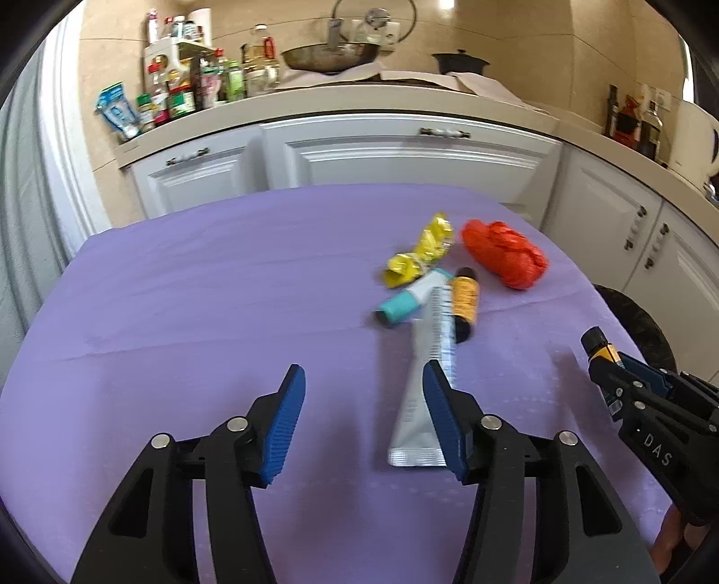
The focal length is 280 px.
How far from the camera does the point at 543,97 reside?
2.035ft

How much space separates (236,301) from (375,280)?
11.9cm

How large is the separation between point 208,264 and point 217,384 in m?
0.15

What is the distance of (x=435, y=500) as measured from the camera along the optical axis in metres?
0.11

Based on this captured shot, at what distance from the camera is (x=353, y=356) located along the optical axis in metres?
0.18

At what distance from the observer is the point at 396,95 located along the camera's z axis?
467mm

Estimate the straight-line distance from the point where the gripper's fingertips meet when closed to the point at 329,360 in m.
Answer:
0.05

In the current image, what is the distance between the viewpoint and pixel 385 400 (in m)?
0.15

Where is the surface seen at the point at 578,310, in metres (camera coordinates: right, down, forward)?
(0.200, 0.008, 0.199)

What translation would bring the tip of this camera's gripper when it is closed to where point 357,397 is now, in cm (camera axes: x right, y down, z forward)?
(-0.3, 2.1, 2.3)

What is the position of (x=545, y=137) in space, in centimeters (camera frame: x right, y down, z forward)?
(48.4, -43.7, 51.5)

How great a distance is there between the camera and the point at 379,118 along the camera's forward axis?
18.80 inches

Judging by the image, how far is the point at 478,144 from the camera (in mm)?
531

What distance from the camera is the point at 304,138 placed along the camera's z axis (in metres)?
0.49

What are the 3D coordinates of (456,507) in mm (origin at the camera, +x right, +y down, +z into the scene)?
(46, 102, 103)

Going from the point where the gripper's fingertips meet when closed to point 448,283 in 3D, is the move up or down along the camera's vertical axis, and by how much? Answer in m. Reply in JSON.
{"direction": "up", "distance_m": 0.050}

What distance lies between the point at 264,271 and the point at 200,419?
14.8 cm

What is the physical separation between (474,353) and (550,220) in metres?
0.78

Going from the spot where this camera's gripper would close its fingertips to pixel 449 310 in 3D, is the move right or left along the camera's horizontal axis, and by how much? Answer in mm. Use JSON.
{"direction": "right", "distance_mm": 49}

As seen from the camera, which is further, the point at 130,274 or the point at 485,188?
the point at 485,188

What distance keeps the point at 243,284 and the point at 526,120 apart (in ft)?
2.47

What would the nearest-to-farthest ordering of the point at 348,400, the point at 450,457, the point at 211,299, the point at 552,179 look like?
the point at 450,457, the point at 348,400, the point at 211,299, the point at 552,179

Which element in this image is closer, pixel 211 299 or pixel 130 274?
pixel 211 299

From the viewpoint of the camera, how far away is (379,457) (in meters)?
0.13

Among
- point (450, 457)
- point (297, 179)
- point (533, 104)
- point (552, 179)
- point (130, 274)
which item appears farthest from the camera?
point (533, 104)

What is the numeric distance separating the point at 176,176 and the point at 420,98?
603 mm

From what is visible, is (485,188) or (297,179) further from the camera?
(485,188)
